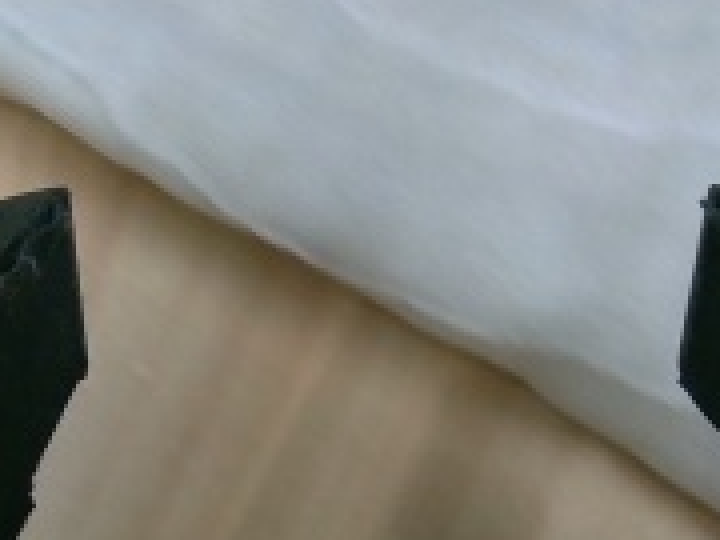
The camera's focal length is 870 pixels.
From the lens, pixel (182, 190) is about 6.0 in away.
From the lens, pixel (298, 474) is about 5.5 in away.
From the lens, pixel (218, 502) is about 5.4 in away.
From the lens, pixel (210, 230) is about 6.2 in away.
